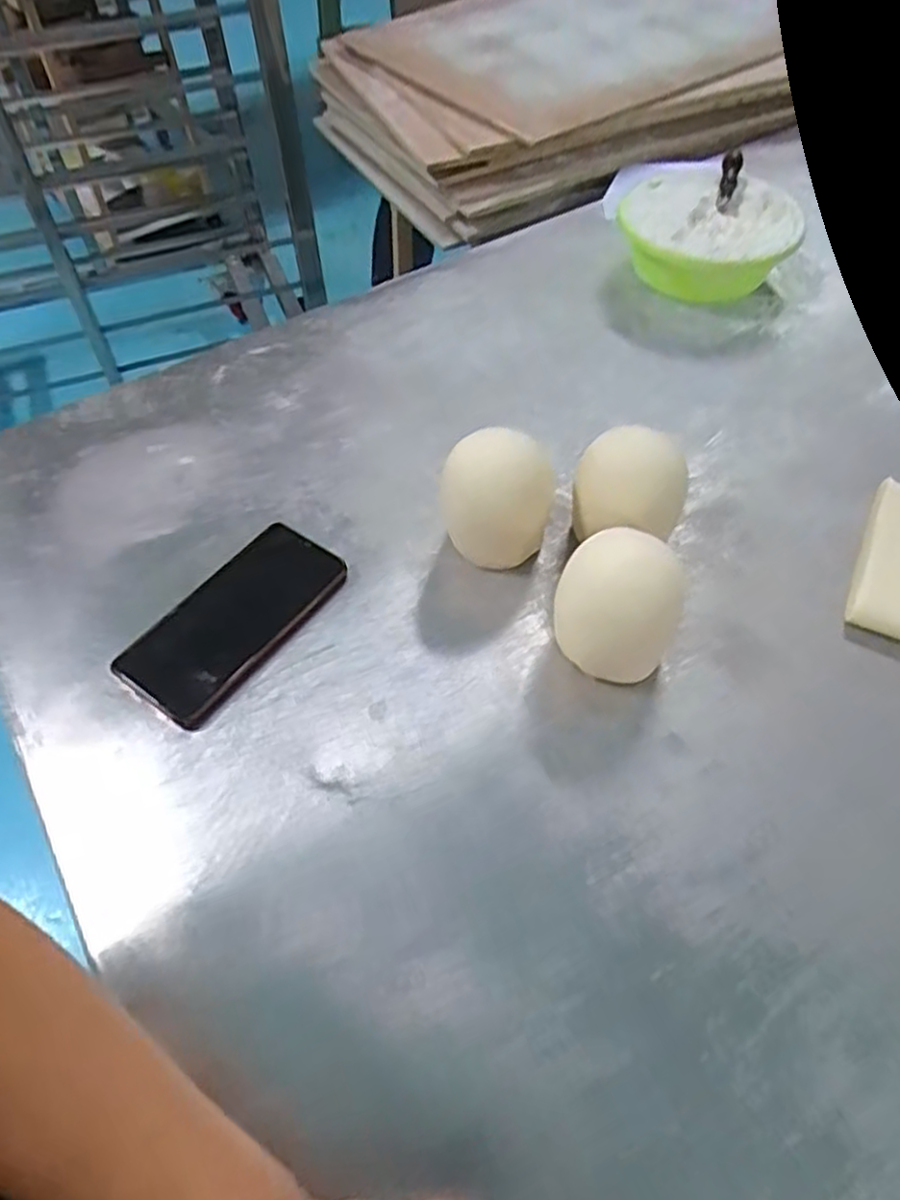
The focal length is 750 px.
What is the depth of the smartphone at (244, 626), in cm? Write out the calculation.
Edge pixels: (312, 541), (150, 703)
Actual size across the line of sight ≈ 15.8 cm
Size in the image = √((312 - 150)² + (703 - 541)²) = 229 px
Distance from the camera = focal length × actual size / size in the image = 750 × 15.8 / 229 = 51.7 cm
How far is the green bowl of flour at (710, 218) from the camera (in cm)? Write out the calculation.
Edge pixels: (616, 222), (805, 222)
Actual size across the line of sight ≈ 18.6 cm
Size in the image = 805 - 616 = 189 px
Distance from the camera = focal length × actual size / size in the image = 750 × 18.6 / 189 = 73.8 cm
